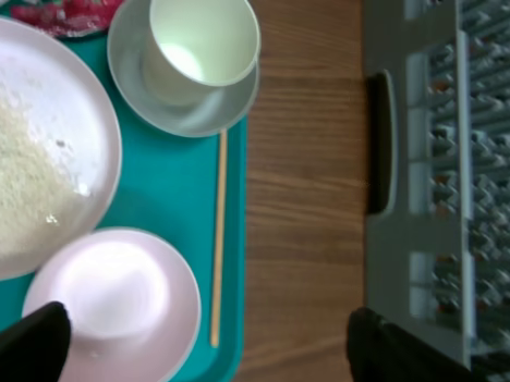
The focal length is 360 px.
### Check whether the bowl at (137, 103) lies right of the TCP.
No

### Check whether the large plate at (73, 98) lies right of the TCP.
No

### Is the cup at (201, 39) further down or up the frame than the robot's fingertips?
In the frame, the cup at (201, 39) appears further up.

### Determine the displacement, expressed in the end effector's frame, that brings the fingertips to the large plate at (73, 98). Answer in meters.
It's 0.106 m left, 0.020 m up and 0.209 m forward.

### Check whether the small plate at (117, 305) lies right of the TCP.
No

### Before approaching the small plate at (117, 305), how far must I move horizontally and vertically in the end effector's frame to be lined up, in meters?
It's 0.072 m left and 0.124 m down.

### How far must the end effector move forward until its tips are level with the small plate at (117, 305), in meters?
Something like 0.138 m.

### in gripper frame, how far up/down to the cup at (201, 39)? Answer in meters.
The gripper's vertical error to the cup at (201, 39), expressed in its own frame, is 0.063 m up.

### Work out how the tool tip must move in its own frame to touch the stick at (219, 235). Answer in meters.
The TCP reaches the stick at (219, 235) after a tool-frame translation of 0.008 m right, 0.099 m down and 0.200 m forward.

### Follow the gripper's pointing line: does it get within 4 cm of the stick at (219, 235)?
No

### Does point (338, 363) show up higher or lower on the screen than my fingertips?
In the camera image, point (338, 363) appears lower than the fingertips.

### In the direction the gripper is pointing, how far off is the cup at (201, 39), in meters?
0.187 m more.

